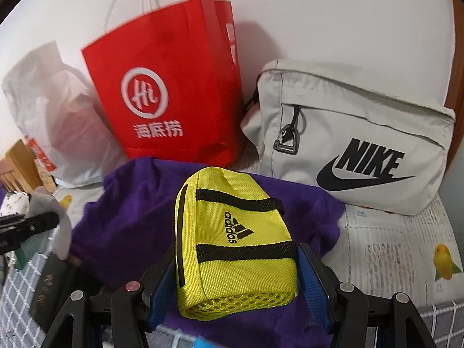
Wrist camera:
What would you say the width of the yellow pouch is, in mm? 65mm.
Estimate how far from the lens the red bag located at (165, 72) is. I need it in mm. 219mm.
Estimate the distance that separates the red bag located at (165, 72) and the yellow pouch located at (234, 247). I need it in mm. 239mm.
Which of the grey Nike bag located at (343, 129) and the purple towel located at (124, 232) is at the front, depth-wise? The grey Nike bag.
